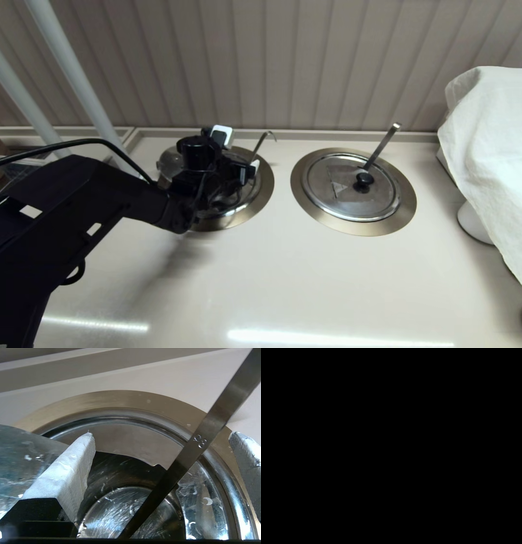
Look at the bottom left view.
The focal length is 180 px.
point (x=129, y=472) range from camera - 0.172 meters
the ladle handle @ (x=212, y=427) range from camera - 0.118 meters
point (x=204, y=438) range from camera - 0.124 meters
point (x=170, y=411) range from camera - 0.193 meters
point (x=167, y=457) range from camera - 0.170 meters
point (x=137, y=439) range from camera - 0.184 meters
